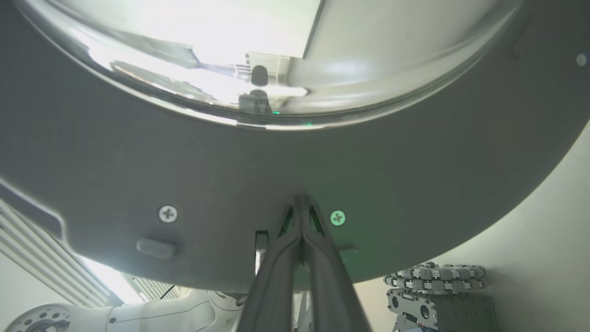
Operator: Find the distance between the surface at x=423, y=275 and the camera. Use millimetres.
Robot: That's 324 millimetres.
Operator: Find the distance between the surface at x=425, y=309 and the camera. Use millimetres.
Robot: That's 319 millimetres.
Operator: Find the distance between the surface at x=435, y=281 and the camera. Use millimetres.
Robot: That's 314 millimetres.
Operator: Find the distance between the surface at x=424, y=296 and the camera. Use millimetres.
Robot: That's 324 millimetres.
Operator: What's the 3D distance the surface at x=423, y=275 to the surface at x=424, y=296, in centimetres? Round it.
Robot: Roughly 3 centimetres in a straight line.
